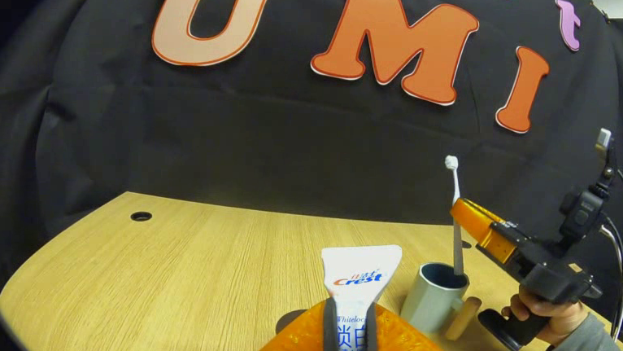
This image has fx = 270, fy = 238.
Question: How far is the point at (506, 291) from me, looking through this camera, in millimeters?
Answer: about 391 mm

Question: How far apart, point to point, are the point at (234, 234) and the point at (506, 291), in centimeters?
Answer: about 61.8 cm

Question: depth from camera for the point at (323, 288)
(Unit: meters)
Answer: about 0.404 m

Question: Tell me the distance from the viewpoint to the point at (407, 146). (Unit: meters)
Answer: about 0.632 m

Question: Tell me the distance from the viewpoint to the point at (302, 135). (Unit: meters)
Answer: about 0.594 m

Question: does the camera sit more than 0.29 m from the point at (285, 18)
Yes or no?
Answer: yes

